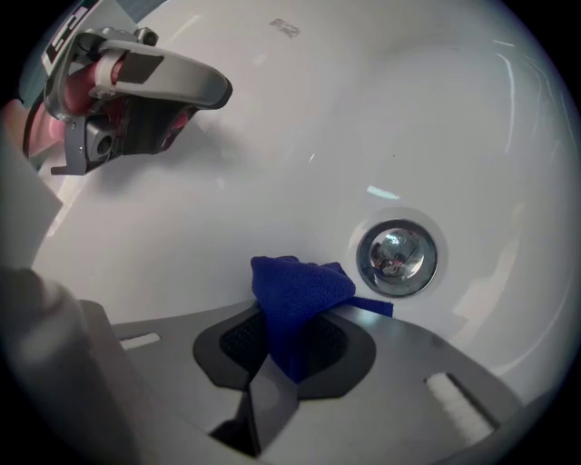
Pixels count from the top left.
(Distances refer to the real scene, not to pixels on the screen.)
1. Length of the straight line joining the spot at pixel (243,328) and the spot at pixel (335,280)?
6.1 cm.
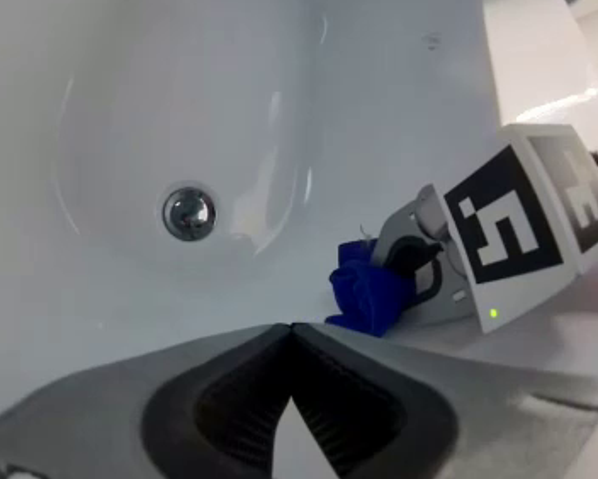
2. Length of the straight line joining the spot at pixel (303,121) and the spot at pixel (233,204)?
19.5 cm.
